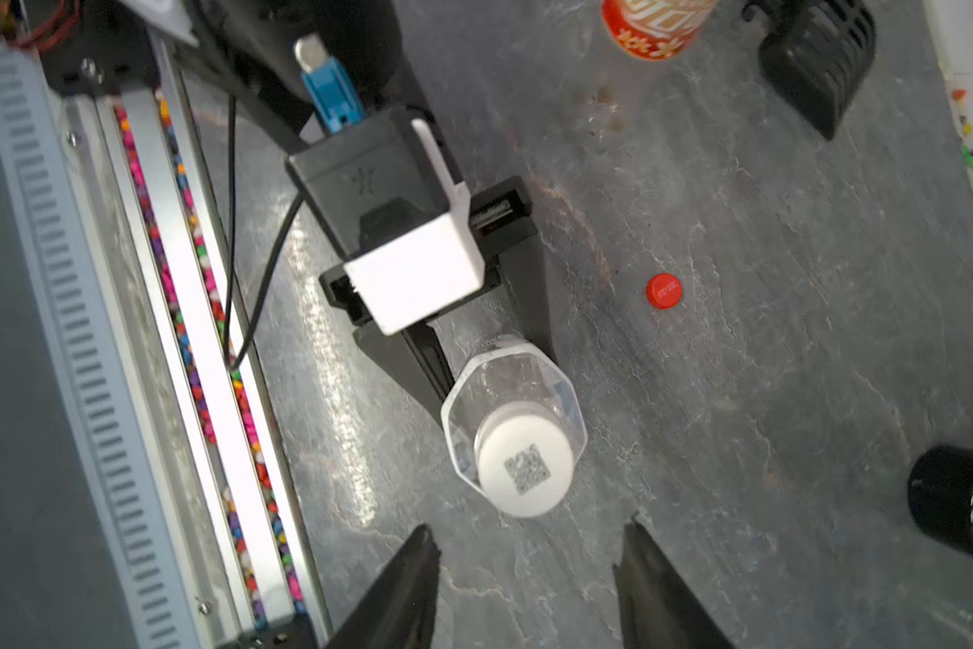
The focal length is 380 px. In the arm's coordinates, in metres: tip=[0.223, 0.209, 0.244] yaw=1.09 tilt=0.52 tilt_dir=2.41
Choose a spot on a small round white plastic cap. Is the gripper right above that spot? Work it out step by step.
Small round white plastic cap: at (520, 444)
Where the gripper would land: (519, 516)
Gap right in the image ≈ 0.000 m
Gap up in the image ≈ 0.020 m
Image right, in the arm's axes = (cos(yaw), sin(yaw)) = (cos(1.09), sin(1.09)) = (0.462, 0.887)
Image up, in the arm's axes = (-sin(yaw), cos(yaw)) = (-0.887, 0.462)
Move = gap right × image right + gap up × image up = 0.000 × (0.462, 0.887) + 0.020 × (-0.887, 0.462) = (-0.018, 0.009) m
Goal = tip + move = (0.223, 0.209) + (-0.018, 0.009) = (0.205, 0.218) m
Length of the move = √((-0.018)² + 0.009²) = 0.02012 m
Lined up (within 0.02 m)? 0.02012 ≥ 0.02, so no
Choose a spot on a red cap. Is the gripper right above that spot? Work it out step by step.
Red cap: at (665, 288)
Where the gripper would land: (519, 516)
Gap right in the image ≈ 0.152 m
Gap up in the image ≈ 0.097 m
Image right, in the arm's axes = (cos(yaw), sin(yaw)) = (cos(1.09), sin(1.09)) = (0.462, 0.887)
Image up, in the arm's axes = (-sin(yaw), cos(yaw)) = (-0.887, 0.462)
Move = gap right × image right + gap up × image up = 0.152 × (0.462, 0.887) + 0.097 × (-0.887, 0.462) = (-0.016, 0.180) m
Goal = tip + move = (0.223, 0.209) + (-0.016, 0.180) = (0.207, 0.389) m
Length of the move = √((-0.016)² + 0.180²) = 0.181 m
Lined up (within 0.02 m)? 0.181 ≥ 0.02, so no
